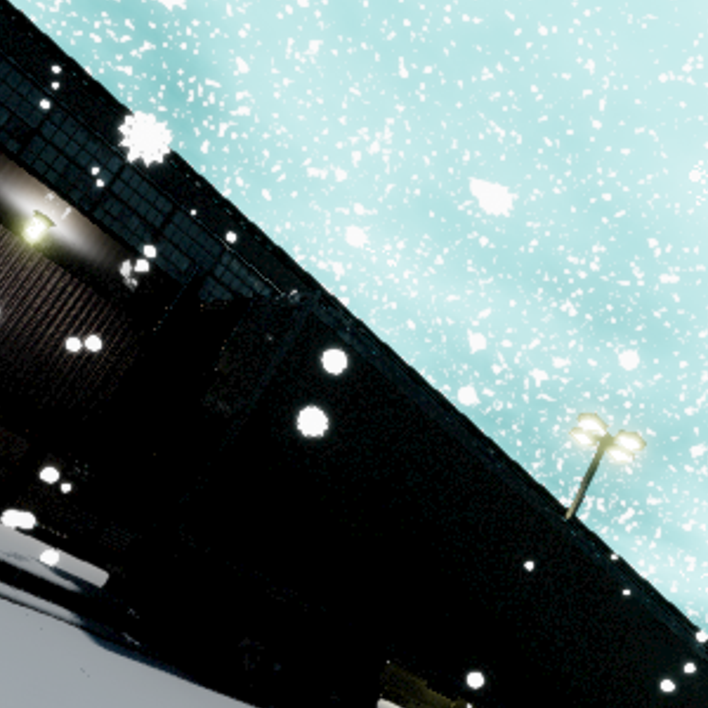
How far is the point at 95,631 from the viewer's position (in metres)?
7.11

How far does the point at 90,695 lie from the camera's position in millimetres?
4502

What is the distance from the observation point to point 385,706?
13537mm

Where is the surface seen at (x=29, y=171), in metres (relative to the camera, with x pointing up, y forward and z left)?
(2.68, 13.85, 5.02)

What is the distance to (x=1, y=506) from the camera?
43.6 feet

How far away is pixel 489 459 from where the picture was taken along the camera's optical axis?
30.4 feet

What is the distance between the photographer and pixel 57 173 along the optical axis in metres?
16.2

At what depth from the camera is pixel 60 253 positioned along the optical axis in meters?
17.0

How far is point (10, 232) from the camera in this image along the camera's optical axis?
57.3ft

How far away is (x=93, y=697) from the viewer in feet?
14.7
